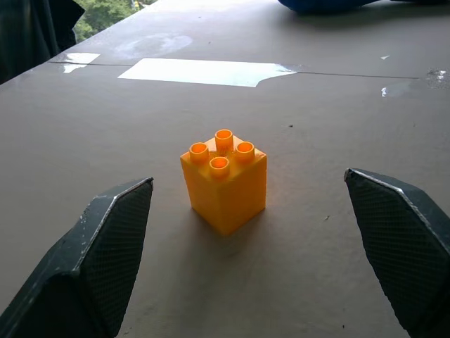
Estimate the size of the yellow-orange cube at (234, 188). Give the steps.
True size ≈ 5.1 cm
Endpoints: (199, 142), (255, 214)
Size in the image = √((255 - 199)² + (214 - 142)²) = 91 px
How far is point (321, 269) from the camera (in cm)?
13.0
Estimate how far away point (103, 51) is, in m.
0.423
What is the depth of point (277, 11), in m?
0.502
